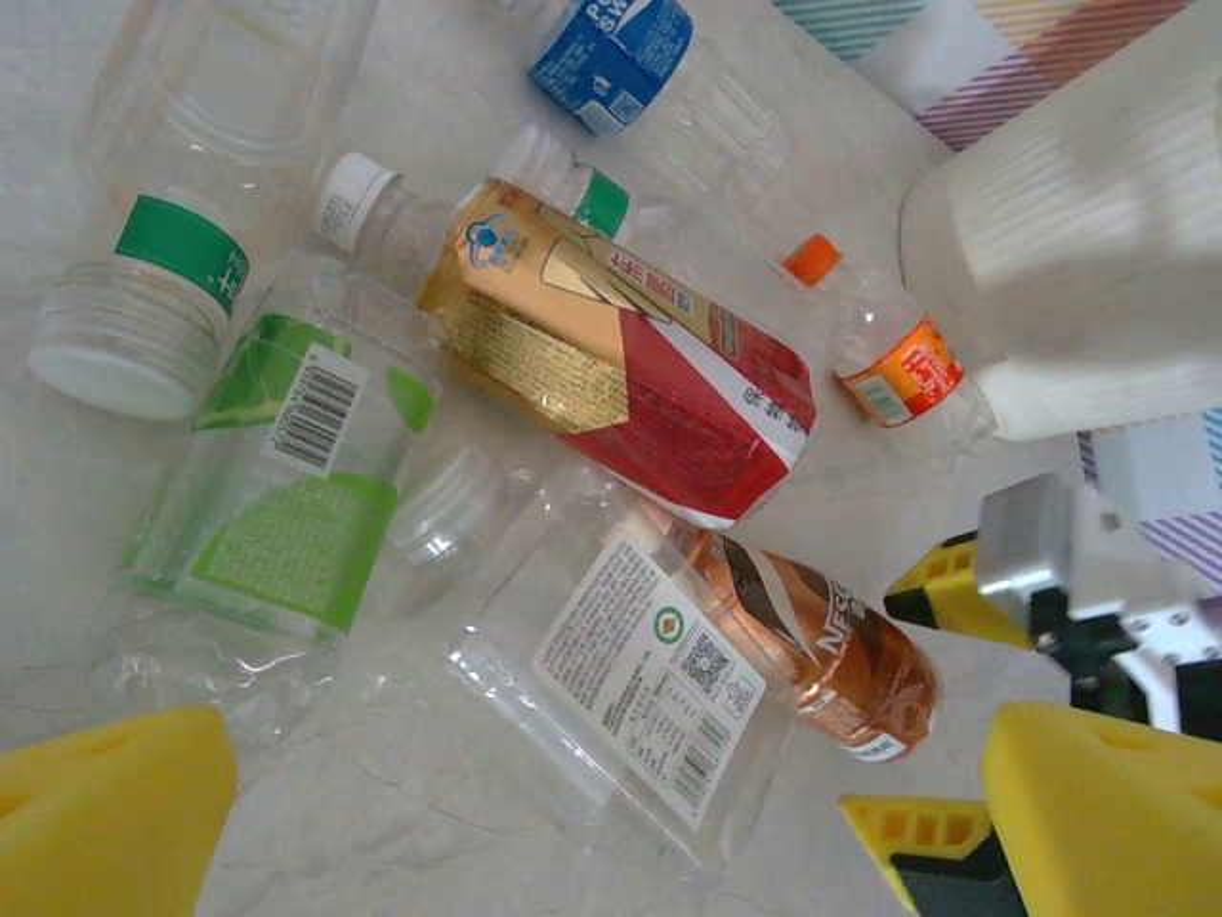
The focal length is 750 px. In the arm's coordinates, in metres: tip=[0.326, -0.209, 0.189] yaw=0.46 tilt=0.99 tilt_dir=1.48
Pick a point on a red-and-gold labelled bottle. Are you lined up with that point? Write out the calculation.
Red-and-gold labelled bottle: at (611, 352)
Going straight down, the gripper lands at: (288, 736)
Error right in the picture ≈ 0.075 m
Error up in the picture ≈ 0.115 m
Picture right, in the arm's axes = (cos(yaw), sin(yaw)) = (cos(0.46), sin(0.46)) = (0.896, 0.444)
Picture up, in the arm's axes = (-sin(yaw), cos(yaw)) = (-0.444, 0.896)
Move = error right × picture right + error up × picture up = 0.075 × (0.896, 0.444) + 0.115 × (-0.444, 0.896) = (0.016, 0.136) m
New position = tip + move = (0.326, -0.209) + (0.016, 0.136) = (0.342, -0.073) m
Length of the move = √(0.016² + 0.136²) = 0.137 m
Lined up (within 0.02 m)? 0.137 ≥ 0.02, so no
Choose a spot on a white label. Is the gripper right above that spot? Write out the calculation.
White label: at (659, 677)
Going straight down, the gripper lands at: (288, 736)
Error right in the picture ≈ 0.116 m
Error up in the picture ≈ 0.017 m
Picture right, in the arm's axes = (cos(yaw), sin(yaw)) = (cos(0.46), sin(0.46)) = (0.896, 0.444)
Picture up, in the arm's axes = (-sin(yaw), cos(yaw)) = (-0.444, 0.896)
Move = error right × picture right + error up × picture up = 0.116 × (0.896, 0.444) + 0.017 × (-0.444, 0.896) = (0.096, 0.067) m
New position = tip + move = (0.326, -0.209) + (0.096, 0.067) = (0.422, -0.142) m
Length of the move = √(0.096² + 0.067²) = 0.117 m
Lined up (within 0.02 m)? 0.117 ≥ 0.02, so no
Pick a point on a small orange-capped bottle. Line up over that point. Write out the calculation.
Small orange-capped bottle: at (888, 365)
Going straight down, the gripper lands at: (288, 736)
Error right in the picture ≈ 0.290 m
Error up in the picture ≈ 0.186 m
Picture right, in the arm's axes = (cos(yaw), sin(yaw)) = (cos(0.46), sin(0.46)) = (0.896, 0.444)
Picture up, in the arm's axes = (-sin(yaw), cos(yaw)) = (-0.444, 0.896)
Move = error right × picture right + error up × picture up = 0.290 × (0.896, 0.444) + 0.186 × (-0.444, 0.896) = (0.177, 0.295) m
New position = tip + move = (0.326, -0.209) + (0.177, 0.295) = (0.503, 0.086) m
Length of the move = √(0.177² + 0.295²) = 0.344 m
Lined up already (within 0.02 m)? 0.344 ≥ 0.02, so no
